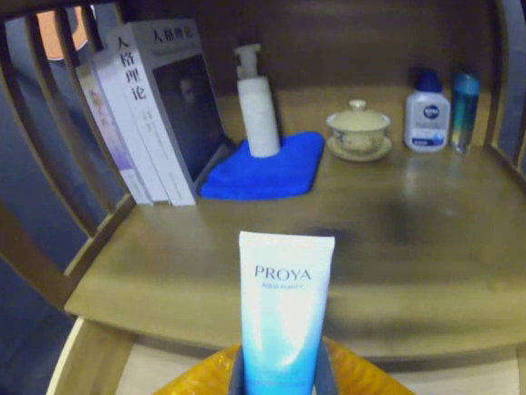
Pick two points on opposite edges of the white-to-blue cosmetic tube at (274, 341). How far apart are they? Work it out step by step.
Physical size ≈ 3.5 cm
Edge pixels: (241, 340), (319, 344)
Apparent size = √((319 - 241)² + (344 - 340)²) = 78 px
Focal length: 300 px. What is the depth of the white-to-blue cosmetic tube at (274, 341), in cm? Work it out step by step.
Depth = focal length × physical size / apparent size = 300 × 3.5 / 78 = 13.5 cm
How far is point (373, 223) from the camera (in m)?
0.306
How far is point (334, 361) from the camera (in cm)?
12.0
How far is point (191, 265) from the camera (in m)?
0.301
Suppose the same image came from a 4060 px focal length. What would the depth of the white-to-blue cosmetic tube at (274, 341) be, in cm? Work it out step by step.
Depth = focal length × physical size / apparent size = 4060 × 3.5 / 78 = 182.2 cm
